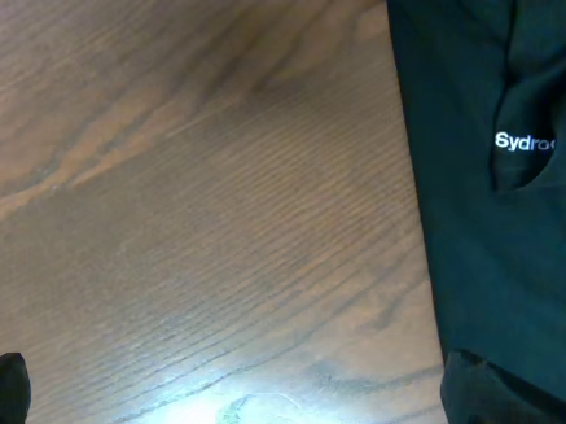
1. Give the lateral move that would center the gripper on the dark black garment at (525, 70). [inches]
7 right
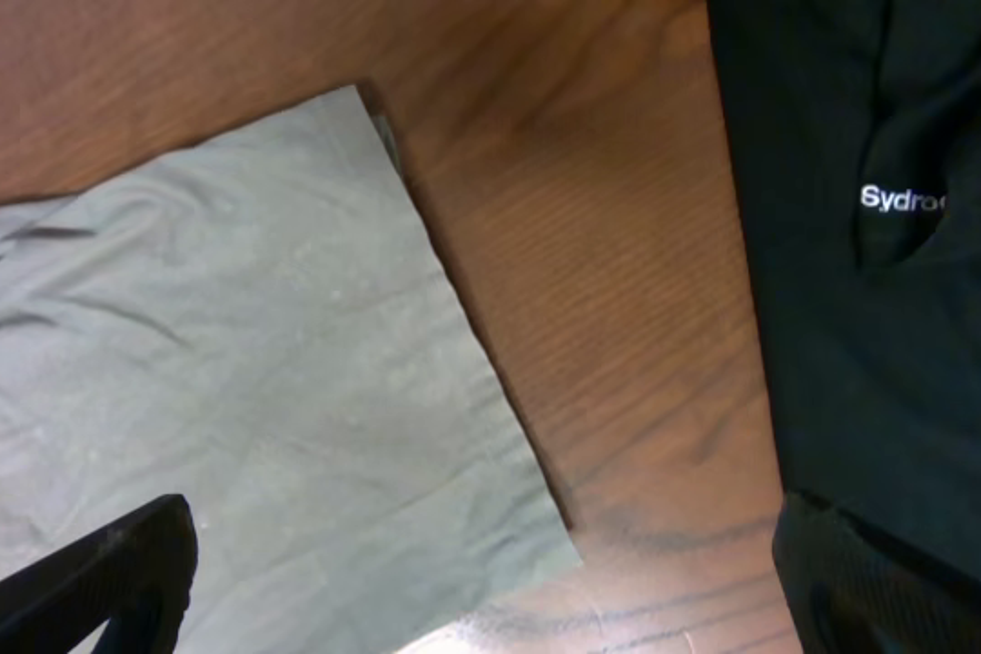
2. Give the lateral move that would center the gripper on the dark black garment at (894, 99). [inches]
7 right
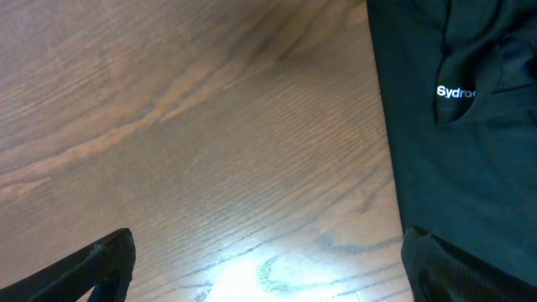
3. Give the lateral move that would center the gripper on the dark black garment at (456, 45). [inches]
7 right
